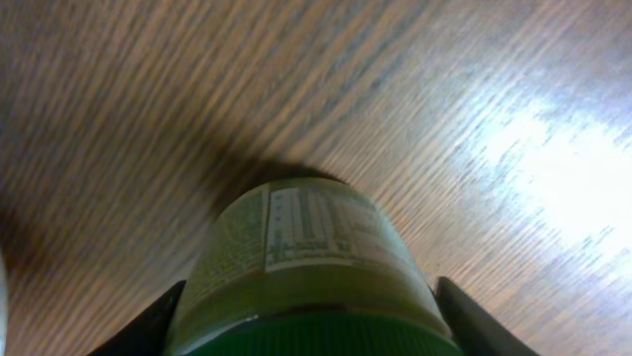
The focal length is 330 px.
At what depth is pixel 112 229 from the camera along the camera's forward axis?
0.368ft

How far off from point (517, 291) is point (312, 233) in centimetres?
11.1

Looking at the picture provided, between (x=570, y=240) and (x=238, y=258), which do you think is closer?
(x=238, y=258)

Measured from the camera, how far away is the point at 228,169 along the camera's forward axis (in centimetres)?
10.7

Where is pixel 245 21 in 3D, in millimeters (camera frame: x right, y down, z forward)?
(-20, -44, 91)

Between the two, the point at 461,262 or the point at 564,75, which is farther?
the point at 461,262

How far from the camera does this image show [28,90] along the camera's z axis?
9.3 cm

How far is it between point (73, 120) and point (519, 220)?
156 millimetres

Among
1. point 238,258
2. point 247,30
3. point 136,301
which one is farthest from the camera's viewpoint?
point 136,301

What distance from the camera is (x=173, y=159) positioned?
0.104 metres

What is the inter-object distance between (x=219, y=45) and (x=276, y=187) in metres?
0.045

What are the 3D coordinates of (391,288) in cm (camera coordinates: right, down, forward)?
(1.5, 2.1, 6.3)

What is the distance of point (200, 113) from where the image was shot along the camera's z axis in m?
0.099

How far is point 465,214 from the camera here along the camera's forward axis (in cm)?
11.9

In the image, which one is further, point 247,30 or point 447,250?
point 447,250

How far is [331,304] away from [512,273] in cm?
11.1

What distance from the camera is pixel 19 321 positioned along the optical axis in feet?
0.406

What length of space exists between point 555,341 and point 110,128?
20.1 cm

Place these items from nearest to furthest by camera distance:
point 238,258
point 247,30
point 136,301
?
point 238,258, point 247,30, point 136,301

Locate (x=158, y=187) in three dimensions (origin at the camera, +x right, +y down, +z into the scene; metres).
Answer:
(-0.052, 0.003, 0.107)

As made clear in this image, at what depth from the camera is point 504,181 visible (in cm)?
11.5

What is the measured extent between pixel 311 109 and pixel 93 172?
73mm

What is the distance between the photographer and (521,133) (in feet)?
0.357
